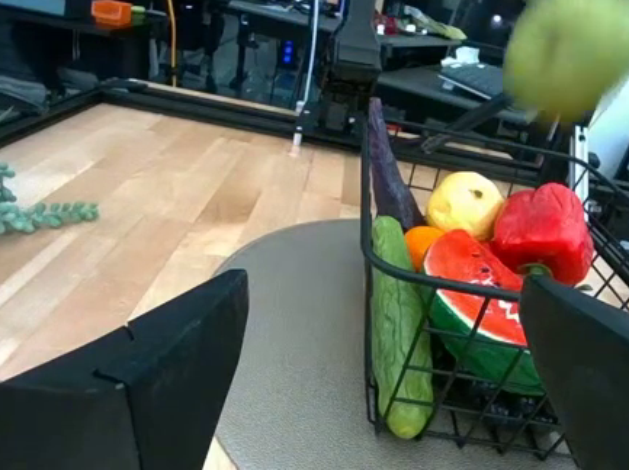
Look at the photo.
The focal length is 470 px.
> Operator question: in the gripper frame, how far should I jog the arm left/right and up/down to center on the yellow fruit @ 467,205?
right: 0.100 metres, then down: 0.083 metres
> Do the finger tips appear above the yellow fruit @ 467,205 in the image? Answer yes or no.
no
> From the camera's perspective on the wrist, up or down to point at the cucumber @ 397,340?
down
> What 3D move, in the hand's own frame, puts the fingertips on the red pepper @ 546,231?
right: 0.150 metres, then down: 0.086 metres, then forward: 0.250 metres
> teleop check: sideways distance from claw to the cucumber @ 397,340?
right: 0.023 metres
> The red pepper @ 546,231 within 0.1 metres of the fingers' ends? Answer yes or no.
no
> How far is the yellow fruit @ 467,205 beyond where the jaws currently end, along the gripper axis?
0.305 metres
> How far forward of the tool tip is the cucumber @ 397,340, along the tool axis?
0.156 metres
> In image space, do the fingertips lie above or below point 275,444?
above
